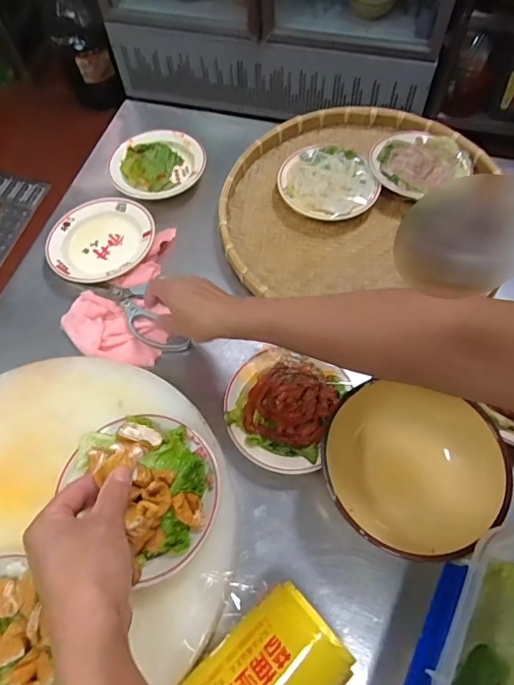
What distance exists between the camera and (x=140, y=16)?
4.773 ft

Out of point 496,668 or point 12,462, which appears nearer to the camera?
point 496,668

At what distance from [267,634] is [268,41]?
1606 millimetres

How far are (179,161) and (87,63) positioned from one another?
1.208 meters

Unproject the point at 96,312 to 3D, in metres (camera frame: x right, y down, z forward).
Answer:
(-0.207, -0.039, 0.601)

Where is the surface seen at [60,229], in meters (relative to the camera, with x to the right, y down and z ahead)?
(-0.275, -0.160, 0.652)

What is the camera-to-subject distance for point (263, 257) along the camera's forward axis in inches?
25.59

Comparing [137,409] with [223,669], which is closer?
[223,669]

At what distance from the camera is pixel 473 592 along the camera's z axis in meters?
0.370

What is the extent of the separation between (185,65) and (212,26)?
0.144 metres

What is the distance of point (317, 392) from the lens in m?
0.539

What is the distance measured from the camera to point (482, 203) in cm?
65.8

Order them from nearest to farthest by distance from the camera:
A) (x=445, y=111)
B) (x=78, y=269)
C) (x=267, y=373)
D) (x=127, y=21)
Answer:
1. (x=267, y=373)
2. (x=78, y=269)
3. (x=127, y=21)
4. (x=445, y=111)

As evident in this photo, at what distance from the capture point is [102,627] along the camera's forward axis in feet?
0.887

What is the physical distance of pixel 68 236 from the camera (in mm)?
653

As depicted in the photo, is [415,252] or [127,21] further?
[127,21]

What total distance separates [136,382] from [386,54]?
1.514 m

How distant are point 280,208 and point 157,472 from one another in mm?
428

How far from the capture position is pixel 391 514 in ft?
1.503

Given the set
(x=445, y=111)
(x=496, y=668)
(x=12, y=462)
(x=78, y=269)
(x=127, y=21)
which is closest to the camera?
(x=496, y=668)

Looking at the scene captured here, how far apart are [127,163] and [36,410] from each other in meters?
0.407

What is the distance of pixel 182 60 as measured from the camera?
1514 mm

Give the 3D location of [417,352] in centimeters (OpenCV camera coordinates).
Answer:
(13.1, 0.8, 37.7)
